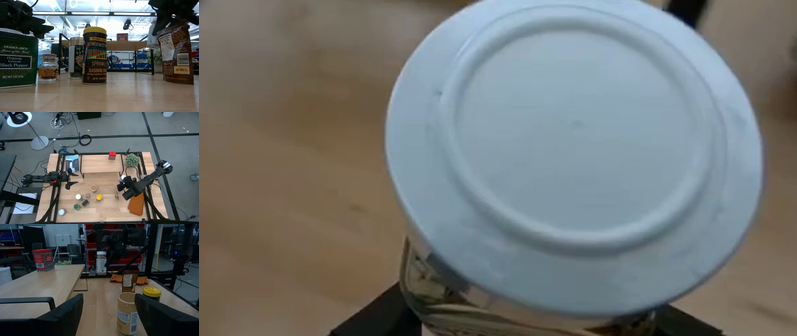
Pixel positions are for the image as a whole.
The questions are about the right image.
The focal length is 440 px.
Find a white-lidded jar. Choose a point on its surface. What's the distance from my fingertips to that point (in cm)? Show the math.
Where the fingertips would meet: pixel (513, 291), depth: about 10.9 cm
White-lidded jar: pixel (568, 162), depth: about 4.9 cm
Forward = object depth - fingertip depth = 4.9 - 10.9 = -6.0 cm
Right of the fingertips: about 0.0 cm
Down from the fingertips: about -2.4 cm
Total distance = sqrt(forward^2 + right^2 + down^2) = sqrt((-6.0)^2 + 0.0^2 + (-2.4)^2) = 6.5 cm
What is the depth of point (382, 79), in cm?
33.1
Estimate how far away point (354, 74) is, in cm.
33.6
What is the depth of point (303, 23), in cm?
36.7
